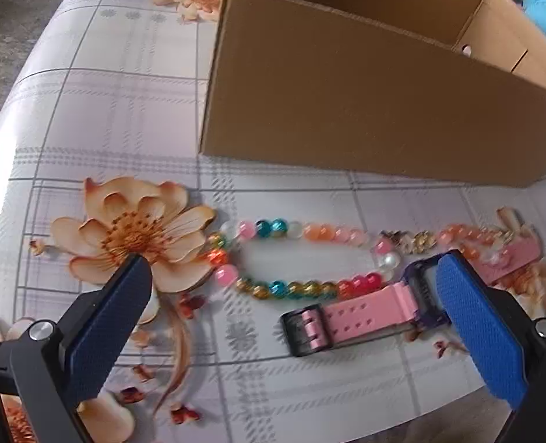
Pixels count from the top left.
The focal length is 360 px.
[INFO] closer to camera (the surface at x=226, y=16 vs the surface at x=335, y=345): the surface at x=226, y=16
[INFO] Euclidean the surface at x=350, y=236–the surface at x=10, y=14: 134 cm
[INFO] the surface at x=97, y=128 depth value: 20 cm
[INFO] the surface at x=217, y=107 distance from lens: 18 cm
[INFO] farther of the surface at x=10, y=14 and the surface at x=350, y=236: the surface at x=10, y=14
